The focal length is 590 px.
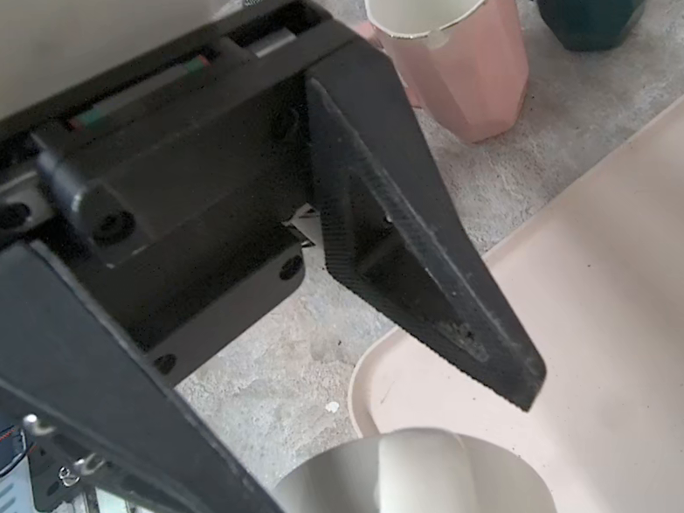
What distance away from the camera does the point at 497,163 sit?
392 millimetres

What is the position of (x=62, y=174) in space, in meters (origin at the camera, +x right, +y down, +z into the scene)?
(-0.048, -0.014, 0.114)

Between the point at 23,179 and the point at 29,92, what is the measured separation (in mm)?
15

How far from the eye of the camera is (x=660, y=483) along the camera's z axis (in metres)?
0.27

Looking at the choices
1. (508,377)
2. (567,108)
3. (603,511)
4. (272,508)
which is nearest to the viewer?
(272,508)

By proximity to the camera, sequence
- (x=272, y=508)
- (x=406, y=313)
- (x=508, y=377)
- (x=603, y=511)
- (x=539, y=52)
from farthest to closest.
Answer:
(x=539, y=52) > (x=603, y=511) > (x=406, y=313) > (x=508, y=377) > (x=272, y=508)

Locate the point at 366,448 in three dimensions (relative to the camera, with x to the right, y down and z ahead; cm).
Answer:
(0.7, 4.1, 13.4)

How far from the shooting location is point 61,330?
0.340 feet

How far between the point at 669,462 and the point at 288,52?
263mm

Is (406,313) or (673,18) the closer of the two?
(406,313)

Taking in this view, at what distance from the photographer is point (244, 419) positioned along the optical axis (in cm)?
40.9

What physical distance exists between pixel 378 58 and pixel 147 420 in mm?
83

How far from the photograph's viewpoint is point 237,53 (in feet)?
0.43

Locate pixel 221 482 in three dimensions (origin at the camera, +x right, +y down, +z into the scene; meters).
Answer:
(-0.018, 0.034, 0.098)

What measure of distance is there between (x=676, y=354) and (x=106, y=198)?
0.938 ft

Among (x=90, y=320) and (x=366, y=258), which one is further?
(x=366, y=258)

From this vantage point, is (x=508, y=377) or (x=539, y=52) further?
(x=539, y=52)

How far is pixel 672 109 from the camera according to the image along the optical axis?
13.15 inches

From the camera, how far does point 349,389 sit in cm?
36.2

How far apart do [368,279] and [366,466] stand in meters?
0.05

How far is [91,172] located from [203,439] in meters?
0.05

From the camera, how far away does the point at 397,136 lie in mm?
127

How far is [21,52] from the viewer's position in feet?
0.36
